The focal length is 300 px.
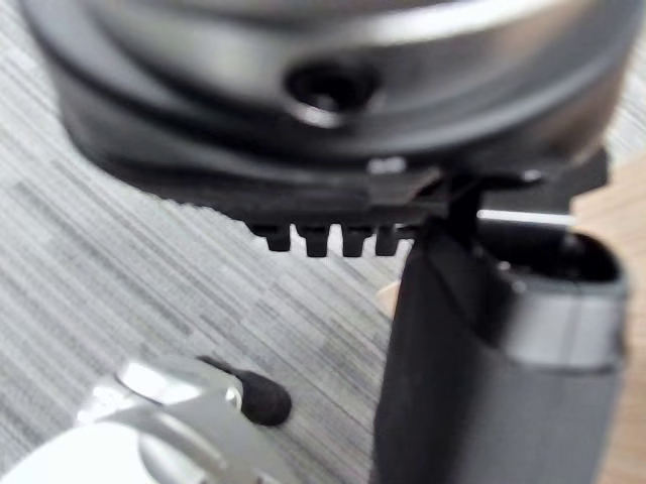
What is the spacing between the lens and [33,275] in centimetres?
49.9

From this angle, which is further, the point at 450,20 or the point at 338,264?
the point at 338,264

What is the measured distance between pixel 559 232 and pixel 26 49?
3.180 ft

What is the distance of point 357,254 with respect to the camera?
12.6cm

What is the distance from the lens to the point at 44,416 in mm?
456

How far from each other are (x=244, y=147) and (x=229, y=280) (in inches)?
21.89

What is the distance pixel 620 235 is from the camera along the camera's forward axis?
0.626 ft

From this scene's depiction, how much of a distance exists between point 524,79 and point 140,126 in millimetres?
54

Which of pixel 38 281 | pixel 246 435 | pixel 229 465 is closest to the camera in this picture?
pixel 229 465

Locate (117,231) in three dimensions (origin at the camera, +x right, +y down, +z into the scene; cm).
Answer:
(-39.7, -5.7, 54.5)

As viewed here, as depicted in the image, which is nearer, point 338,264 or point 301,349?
point 301,349

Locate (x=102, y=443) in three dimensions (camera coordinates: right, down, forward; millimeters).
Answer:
(-105, 81, 134)

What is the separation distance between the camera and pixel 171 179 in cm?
5.1

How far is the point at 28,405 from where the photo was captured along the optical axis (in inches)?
17.89

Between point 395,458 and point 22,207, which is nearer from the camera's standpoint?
point 395,458

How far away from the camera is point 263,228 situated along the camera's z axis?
0.311 ft

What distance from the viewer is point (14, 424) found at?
44.4 centimetres

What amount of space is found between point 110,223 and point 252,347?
344mm

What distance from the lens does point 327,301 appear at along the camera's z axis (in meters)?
0.597

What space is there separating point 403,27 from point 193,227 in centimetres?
61.0

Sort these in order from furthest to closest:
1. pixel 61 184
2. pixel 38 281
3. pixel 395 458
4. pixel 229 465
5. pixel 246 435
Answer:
pixel 61 184, pixel 38 281, pixel 246 435, pixel 229 465, pixel 395 458

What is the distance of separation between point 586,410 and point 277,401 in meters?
0.548

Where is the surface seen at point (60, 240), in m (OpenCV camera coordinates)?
(-0.482, -0.040, 0.521)
